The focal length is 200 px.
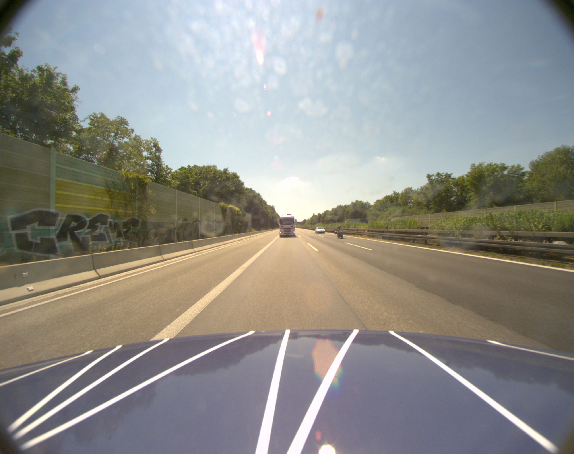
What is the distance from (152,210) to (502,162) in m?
49.2

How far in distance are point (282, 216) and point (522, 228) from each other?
25.8 metres

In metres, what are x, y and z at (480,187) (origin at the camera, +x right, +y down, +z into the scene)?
(34.89, -7.59, 36.59)

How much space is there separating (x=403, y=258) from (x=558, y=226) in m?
5.42

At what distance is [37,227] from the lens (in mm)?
7010

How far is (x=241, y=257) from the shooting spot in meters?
11.9

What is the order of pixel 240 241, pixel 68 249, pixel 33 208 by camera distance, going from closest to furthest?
pixel 33 208, pixel 68 249, pixel 240 241

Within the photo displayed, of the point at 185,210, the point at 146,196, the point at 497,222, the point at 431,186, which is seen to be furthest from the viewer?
the point at 431,186

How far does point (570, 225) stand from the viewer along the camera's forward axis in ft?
23.8

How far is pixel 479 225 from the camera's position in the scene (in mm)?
10348

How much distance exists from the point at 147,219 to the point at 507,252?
1906 cm

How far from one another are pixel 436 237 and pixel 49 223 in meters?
20.7

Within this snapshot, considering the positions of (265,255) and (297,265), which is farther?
(265,255)

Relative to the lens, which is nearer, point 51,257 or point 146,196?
point 51,257

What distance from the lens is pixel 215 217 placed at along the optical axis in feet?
76.7

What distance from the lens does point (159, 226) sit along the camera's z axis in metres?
13.5

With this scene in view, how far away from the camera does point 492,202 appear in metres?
34.1

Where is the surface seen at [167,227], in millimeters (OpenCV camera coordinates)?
(-8597, -145, 14304)

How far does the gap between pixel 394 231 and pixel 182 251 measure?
17.5 meters

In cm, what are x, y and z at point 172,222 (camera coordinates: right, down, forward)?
(-855, -47, 1496)

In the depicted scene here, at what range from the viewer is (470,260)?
357 inches

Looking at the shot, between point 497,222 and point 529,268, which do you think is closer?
point 529,268

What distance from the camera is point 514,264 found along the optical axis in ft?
25.8
